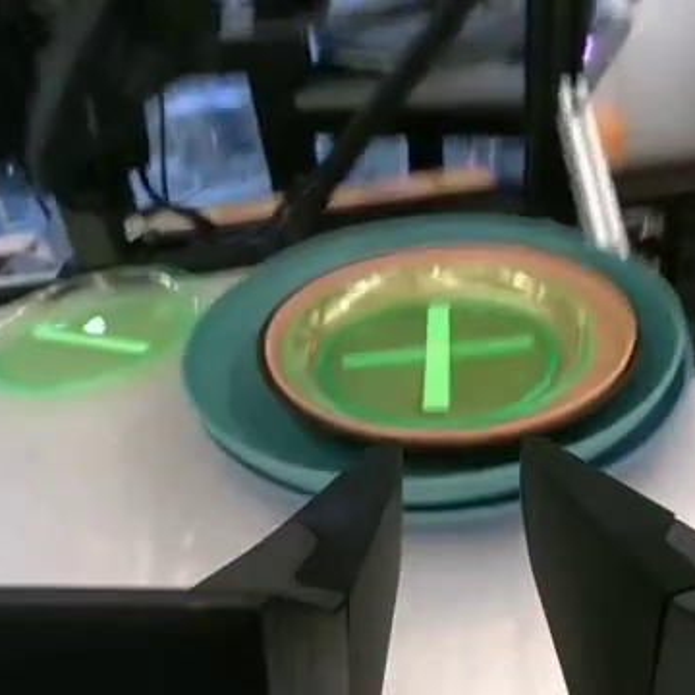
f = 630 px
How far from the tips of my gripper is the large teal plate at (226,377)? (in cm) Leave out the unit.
22.7
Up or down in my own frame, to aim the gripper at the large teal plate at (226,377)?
down
